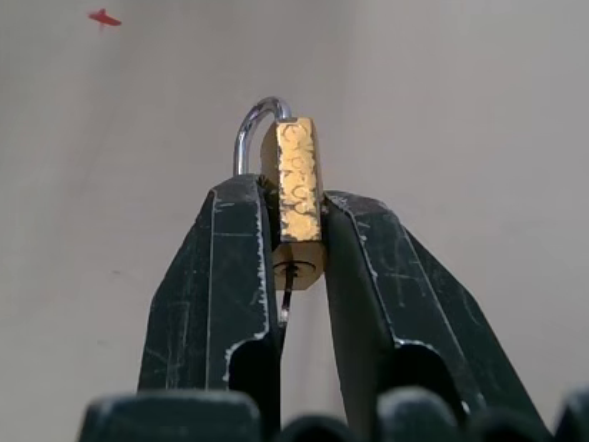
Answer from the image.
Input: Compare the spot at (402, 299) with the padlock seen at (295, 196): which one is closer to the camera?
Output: spot at (402, 299)
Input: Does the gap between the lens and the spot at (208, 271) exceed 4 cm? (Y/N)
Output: Y
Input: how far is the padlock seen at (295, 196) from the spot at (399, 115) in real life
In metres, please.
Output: 0.118
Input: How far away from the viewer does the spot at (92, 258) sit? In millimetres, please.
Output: 172
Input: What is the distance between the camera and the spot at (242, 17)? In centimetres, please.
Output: 21.7
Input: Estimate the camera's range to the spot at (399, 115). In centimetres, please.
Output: 20.1
